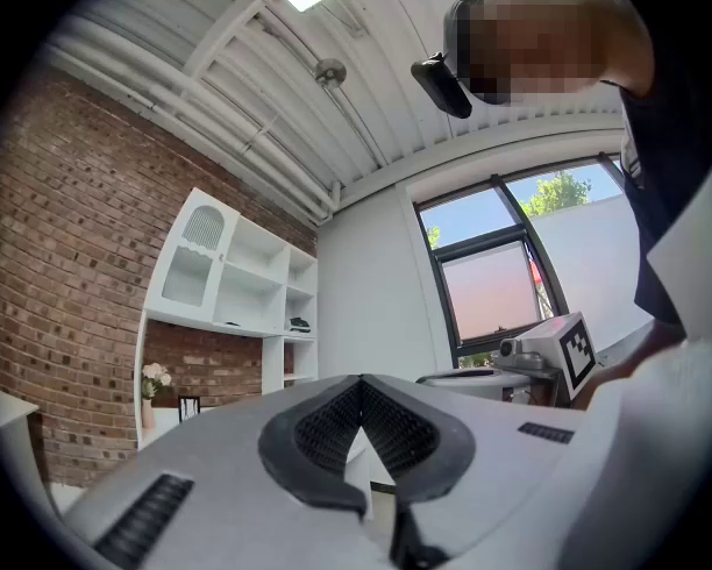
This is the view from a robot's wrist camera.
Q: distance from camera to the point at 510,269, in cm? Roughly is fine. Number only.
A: 122
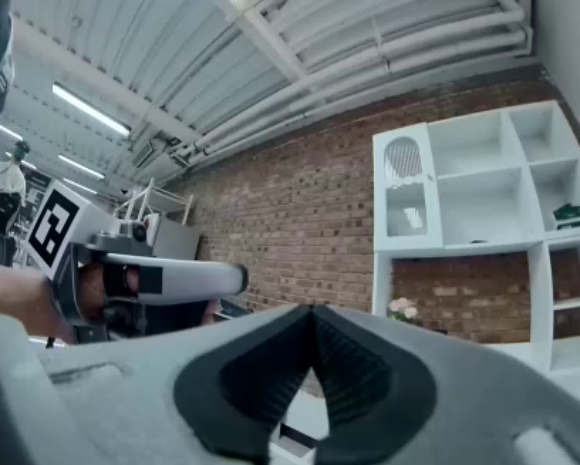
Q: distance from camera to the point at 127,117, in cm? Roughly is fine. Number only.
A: 274
